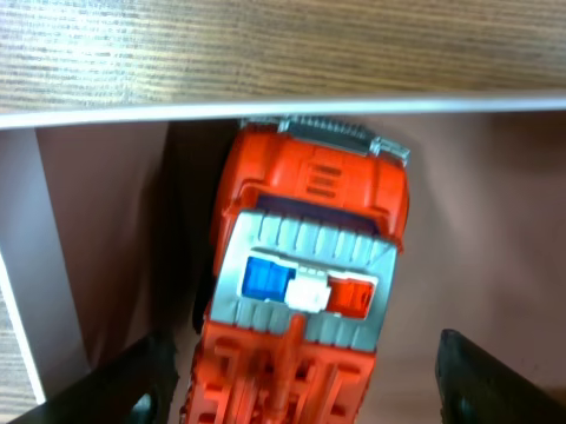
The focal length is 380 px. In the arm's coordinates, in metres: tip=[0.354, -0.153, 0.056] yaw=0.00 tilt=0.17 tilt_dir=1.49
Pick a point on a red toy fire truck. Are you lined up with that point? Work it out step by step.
Red toy fire truck: at (322, 306)
Spot straight below the gripper: (305, 348)
Offset right in the picture ≈ 0.004 m
Offset up in the picture ≈ 0.016 m
Picture right, in the arm's axes = (cos(yaw), sin(yaw)) = (cos(0.00), sin(0.00)) = (1.000, 0.000)
Picture up, in the arm's axes = (-sin(yaw), cos(yaw)) = (0.000, 1.000)
Move = offset right × picture right + offset up × picture up = 0.004 × (1.000, 0.000) + 0.016 × (0.000, 1.000) = (0.004, 0.016) m
New position = tip + move = (0.354, -0.153) + (0.004, 0.016) = (0.358, -0.137) m
Length of the move = √(0.004² + 0.016²) = 0.016 m
Lined up (within 0.02 m)? 0.016 < 0.02, so yes
